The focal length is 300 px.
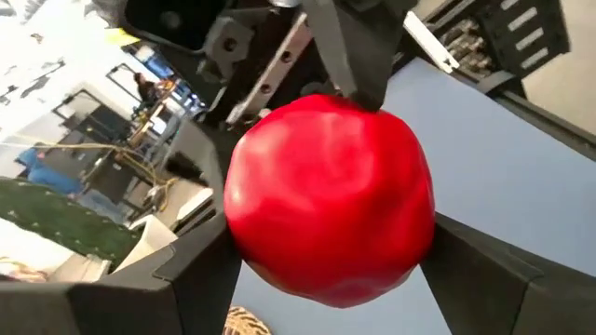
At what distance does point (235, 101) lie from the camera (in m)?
0.170

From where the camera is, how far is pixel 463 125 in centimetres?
36.9

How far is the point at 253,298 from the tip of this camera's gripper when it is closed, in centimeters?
37.2

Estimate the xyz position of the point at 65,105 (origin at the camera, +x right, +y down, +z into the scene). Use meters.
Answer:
(-2.761, -0.756, 3.505)

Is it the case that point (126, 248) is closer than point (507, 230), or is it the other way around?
point (507, 230)

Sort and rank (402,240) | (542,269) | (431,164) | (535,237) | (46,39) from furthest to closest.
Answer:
(46,39), (431,164), (535,237), (402,240), (542,269)

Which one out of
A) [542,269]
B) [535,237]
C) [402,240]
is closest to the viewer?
[542,269]

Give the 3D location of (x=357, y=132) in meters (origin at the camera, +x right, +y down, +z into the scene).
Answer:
(0.015, -0.010, 0.081)

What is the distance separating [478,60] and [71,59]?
4.442 metres

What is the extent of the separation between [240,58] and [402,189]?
0.373 feet

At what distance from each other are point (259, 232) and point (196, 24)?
0.125m

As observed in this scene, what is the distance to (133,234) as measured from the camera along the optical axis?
527 millimetres

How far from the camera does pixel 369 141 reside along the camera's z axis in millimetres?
80

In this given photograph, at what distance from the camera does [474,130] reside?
0.353 meters

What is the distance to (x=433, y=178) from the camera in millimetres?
351

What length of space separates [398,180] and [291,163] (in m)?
0.029

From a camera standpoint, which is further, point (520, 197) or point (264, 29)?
point (520, 197)

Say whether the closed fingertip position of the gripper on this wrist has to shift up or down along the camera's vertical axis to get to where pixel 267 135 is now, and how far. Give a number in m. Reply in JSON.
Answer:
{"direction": "up", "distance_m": 0.029}

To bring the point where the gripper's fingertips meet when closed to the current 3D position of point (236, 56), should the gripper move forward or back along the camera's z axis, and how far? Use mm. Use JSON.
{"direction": "forward", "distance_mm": 45}

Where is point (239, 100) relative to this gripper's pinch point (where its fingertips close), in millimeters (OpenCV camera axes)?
(-44, -58, 59)

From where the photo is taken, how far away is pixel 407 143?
0.086 metres

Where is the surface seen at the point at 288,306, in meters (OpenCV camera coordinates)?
(-0.016, 0.172, 0.379)

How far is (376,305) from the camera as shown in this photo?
300mm

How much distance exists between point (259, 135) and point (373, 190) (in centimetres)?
3.6

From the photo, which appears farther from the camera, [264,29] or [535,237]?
[535,237]

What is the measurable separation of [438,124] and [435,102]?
1.87 inches

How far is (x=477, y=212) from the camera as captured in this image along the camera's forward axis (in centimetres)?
29.0
